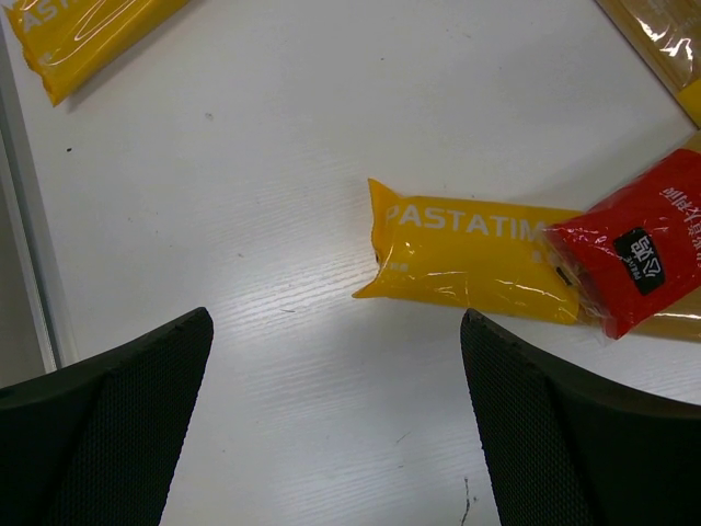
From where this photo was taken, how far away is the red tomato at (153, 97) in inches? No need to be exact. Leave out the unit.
Red tomato not found
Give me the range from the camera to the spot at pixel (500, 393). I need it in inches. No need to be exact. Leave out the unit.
4
